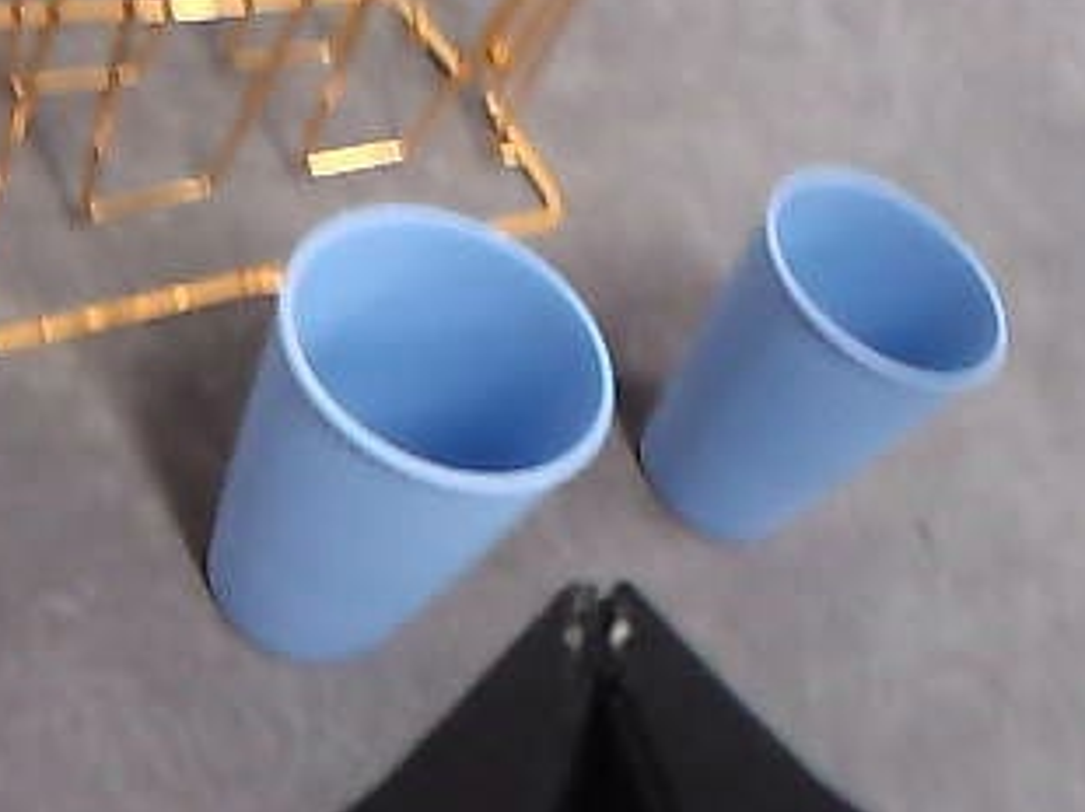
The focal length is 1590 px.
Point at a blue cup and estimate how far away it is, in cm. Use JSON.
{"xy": [845, 348], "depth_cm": 44.9}
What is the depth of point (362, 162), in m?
0.56
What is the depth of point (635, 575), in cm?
49.2
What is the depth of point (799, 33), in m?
0.74
